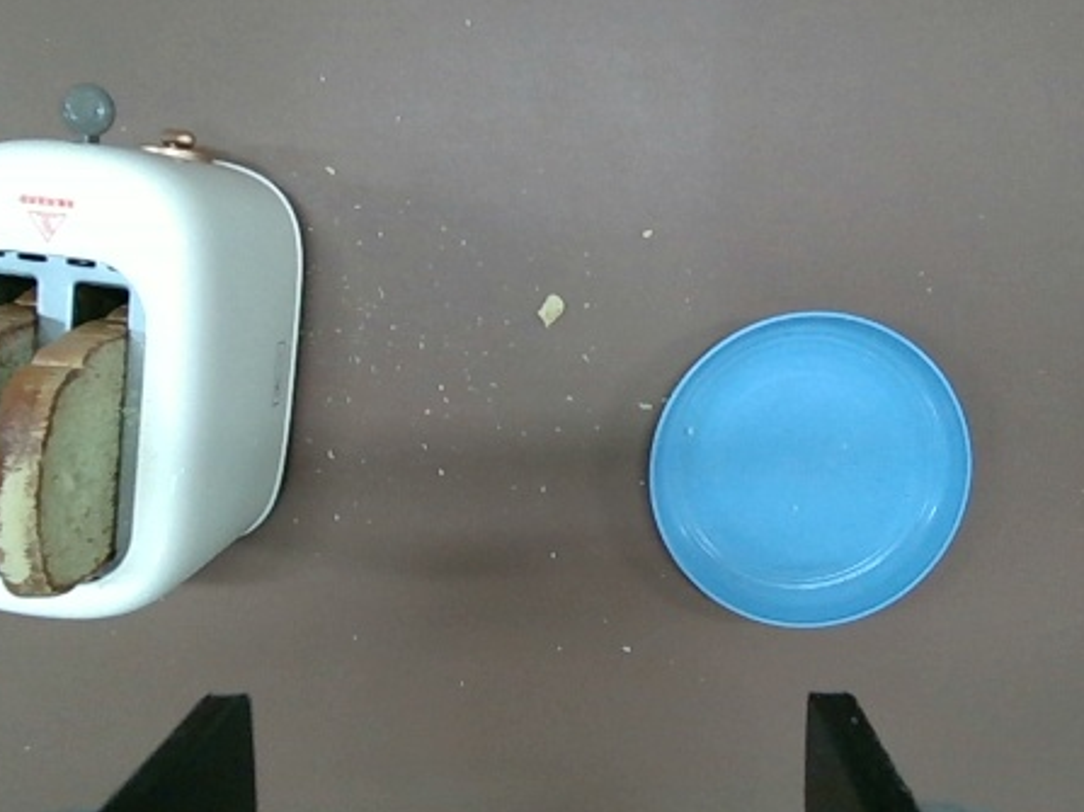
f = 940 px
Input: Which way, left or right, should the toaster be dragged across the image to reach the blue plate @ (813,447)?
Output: Right
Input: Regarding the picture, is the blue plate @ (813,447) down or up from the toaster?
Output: Down
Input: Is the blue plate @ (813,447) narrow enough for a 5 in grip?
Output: No
